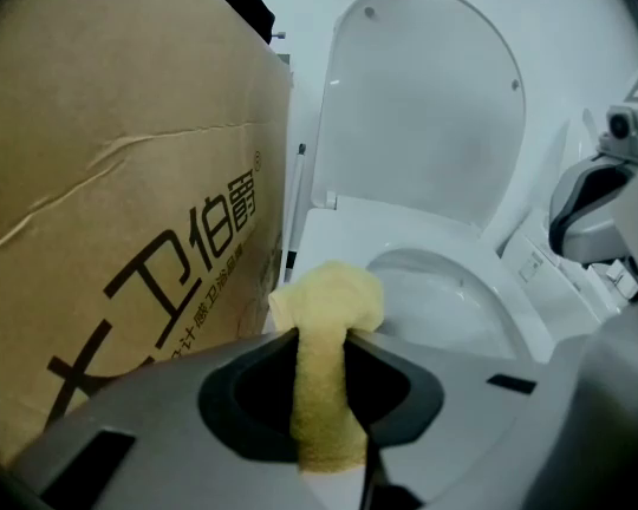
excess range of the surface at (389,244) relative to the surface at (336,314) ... 13.7 centimeters.
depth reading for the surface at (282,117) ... 33.6 centimeters.
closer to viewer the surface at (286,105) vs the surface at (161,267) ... The surface at (161,267).
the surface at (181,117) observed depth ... 9.0 centimeters.
